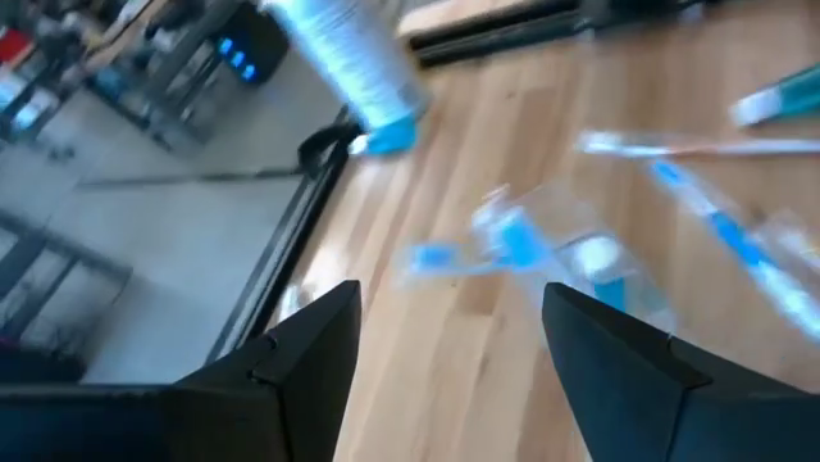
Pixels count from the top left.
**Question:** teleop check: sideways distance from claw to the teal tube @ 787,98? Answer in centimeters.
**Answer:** Roughly 28.7 centimeters to the right.

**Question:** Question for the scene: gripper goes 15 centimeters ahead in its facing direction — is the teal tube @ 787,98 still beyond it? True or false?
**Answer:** True

